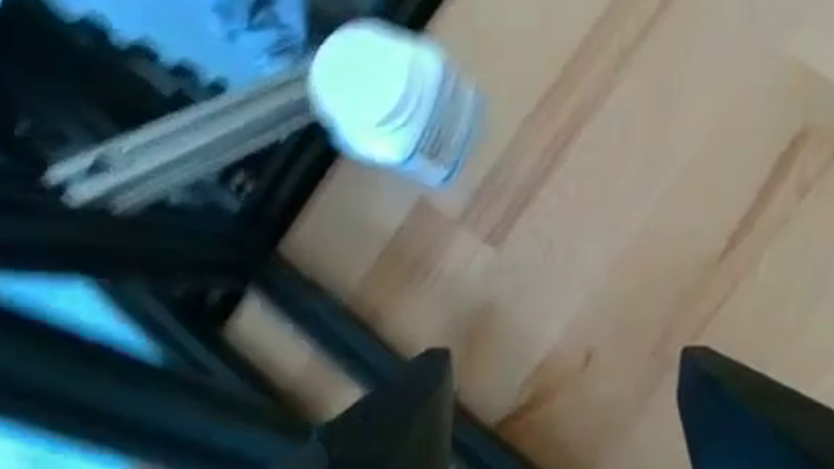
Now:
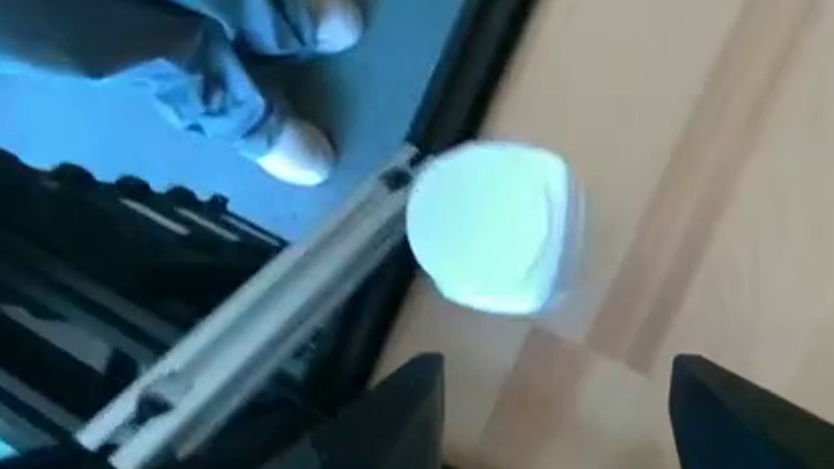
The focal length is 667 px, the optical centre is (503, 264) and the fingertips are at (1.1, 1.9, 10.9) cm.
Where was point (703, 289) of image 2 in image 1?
[555, 189]
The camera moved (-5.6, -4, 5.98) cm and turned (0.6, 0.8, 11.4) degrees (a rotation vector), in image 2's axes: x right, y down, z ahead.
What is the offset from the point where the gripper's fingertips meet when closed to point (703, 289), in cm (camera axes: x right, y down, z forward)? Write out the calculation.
Same point in image 1: (555, 189)
Lens distortion: small
Without the rotation = (555, 189) rotated by (-0.6, -0.8, -11.4) degrees = (531, 188)
Parallax in x = 531 - 703 = -172 px
Pixels from centre = 531 - 503 = 28 px
Depth = (focal length × move right - pixels from centre × move ahead) / parallax = (667 × (-5.6) - 28 × 5.98) / (-172) = (-3735.2 - 167.44) / (-172) = -3902.64 / (-172) = 22.7 cm
Right of the camera = (x - centre x) × depth / focal length = (703 - 503) × 22.7 / 667 = 6.8 cm
Down from the camera = (y - centre y) × depth / focal length = (289 - 264) × 22.7 / 667 = 0.9 cm
From the fingertips = (right, down, depth) - fingertips = (6.8, 0.9, 22.7) - (1.1, 1.9, 10.9) = (5.7, -1.0, 11.8) cm
Would the fingertips close on that exact spot? no
